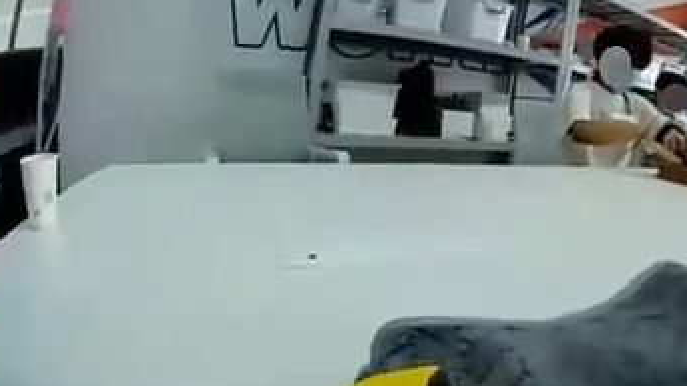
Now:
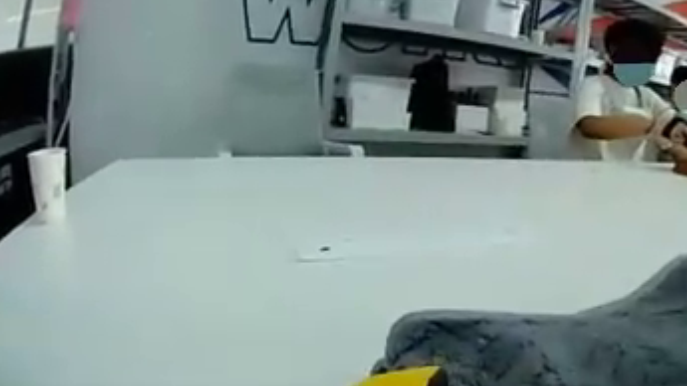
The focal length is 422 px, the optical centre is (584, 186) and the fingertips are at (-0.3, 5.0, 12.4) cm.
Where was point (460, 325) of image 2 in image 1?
[443, 331]
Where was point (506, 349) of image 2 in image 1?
[486, 354]
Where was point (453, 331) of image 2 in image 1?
[435, 336]
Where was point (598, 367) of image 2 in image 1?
[574, 370]
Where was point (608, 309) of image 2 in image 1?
[585, 315]
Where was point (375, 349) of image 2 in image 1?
[361, 355]
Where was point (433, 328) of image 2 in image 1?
[416, 334]
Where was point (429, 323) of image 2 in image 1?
[412, 329]
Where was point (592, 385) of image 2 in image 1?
out of view
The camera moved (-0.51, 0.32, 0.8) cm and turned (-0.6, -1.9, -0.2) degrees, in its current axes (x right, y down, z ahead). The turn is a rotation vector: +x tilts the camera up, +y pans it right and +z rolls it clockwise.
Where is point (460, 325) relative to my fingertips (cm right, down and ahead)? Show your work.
Match in image 1: (443, 331)
Lens distortion: too large to triangulate
Depth ≈ 18.4 cm
Right of the camera ≈ -5.8 cm
Down from the camera ≈ 6.5 cm
From the fingertips = (right, down, depth) − fingertips = (-5.8, 6.5, 18.4) − (-0.3, 5.0, 12.4) = (-5.5, 1.5, 6.0) cm
Between the fingers? no
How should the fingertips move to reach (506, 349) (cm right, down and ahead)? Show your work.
Match in image 1: (486, 354)
Lens distortion: too large to triangulate
Depth ≈ 17.6 cm
Right of the camera ≈ -3.5 cm
Down from the camera ≈ 7.3 cm
From the fingertips = (right, down, depth) − fingertips = (-3.5, 7.3, 17.6) − (-0.3, 5.0, 12.4) = (-3.2, 2.3, 5.2) cm
Between the fingers? no
